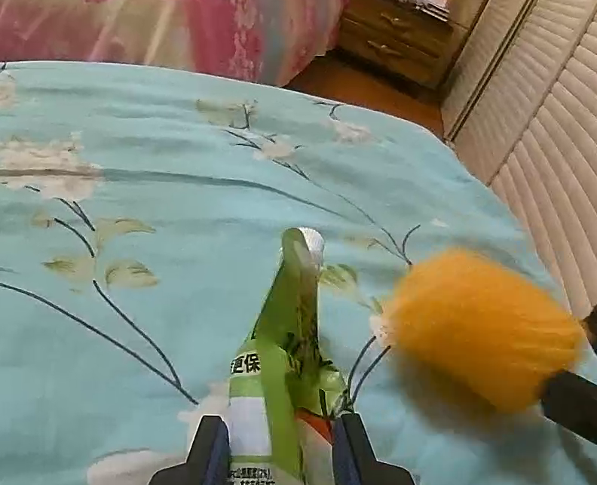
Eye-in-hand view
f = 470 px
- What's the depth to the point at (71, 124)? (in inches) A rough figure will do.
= 10
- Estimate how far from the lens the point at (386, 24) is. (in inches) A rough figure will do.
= 79
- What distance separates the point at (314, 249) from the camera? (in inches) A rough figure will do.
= 6
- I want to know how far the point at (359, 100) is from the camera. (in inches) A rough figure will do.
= 73
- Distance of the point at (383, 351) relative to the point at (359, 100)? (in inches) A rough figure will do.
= 70
